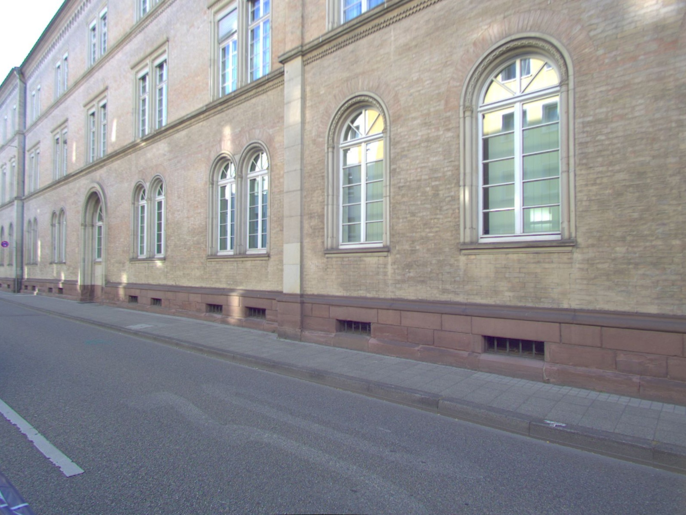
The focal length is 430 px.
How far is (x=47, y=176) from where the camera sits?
23.1m

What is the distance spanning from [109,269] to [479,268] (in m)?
15.4

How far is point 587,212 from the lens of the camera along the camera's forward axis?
5.48m

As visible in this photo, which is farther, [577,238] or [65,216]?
[65,216]

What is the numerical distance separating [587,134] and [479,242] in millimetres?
1873

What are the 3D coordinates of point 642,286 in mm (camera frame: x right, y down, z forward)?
(3447, 322, 5097)

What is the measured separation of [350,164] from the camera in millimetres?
8929

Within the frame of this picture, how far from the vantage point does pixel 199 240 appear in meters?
12.2

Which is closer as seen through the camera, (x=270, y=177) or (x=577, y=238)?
(x=577, y=238)

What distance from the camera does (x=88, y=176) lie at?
61.5 feet

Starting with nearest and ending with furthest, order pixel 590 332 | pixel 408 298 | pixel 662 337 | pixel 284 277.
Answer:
1. pixel 662 337
2. pixel 590 332
3. pixel 408 298
4. pixel 284 277

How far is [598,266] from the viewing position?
5378mm

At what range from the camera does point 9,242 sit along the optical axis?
28218mm

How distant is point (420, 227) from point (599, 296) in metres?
2.67

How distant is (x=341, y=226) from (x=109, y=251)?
12.5 m

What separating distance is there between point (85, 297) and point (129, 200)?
20.7 feet

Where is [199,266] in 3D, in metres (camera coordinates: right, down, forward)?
(-4.15, 0.24, 12.18)

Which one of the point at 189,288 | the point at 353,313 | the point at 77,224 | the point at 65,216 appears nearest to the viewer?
the point at 353,313

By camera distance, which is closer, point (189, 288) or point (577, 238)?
point (577, 238)

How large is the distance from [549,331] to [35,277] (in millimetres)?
28138

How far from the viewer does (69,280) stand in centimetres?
2019

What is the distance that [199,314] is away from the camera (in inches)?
468

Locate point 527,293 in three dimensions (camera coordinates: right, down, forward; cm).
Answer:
(250, 48, 593)
